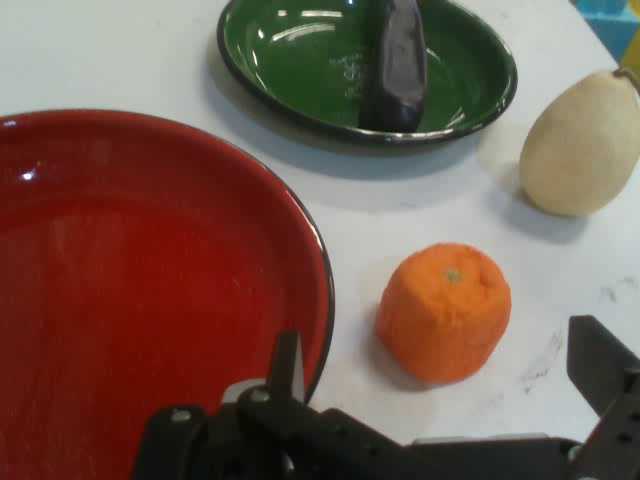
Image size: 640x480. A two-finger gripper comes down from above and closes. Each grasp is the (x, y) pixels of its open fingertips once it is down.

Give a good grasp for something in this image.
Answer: [[366, 282], [515, 362]]

